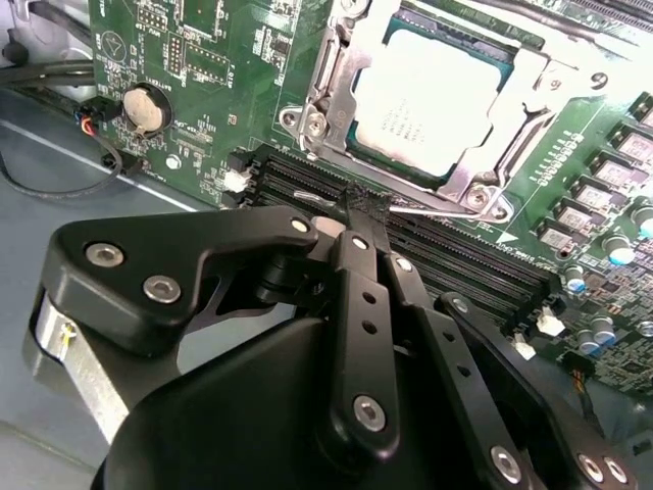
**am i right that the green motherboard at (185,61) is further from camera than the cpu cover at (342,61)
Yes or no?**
Yes

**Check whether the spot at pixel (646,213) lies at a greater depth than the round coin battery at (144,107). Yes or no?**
No

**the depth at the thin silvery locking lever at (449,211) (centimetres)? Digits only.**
16.8

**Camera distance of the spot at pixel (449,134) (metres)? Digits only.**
0.144

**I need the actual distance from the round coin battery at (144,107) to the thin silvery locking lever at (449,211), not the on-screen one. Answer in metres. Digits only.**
0.142

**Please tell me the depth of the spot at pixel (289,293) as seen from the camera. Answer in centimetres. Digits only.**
11.4

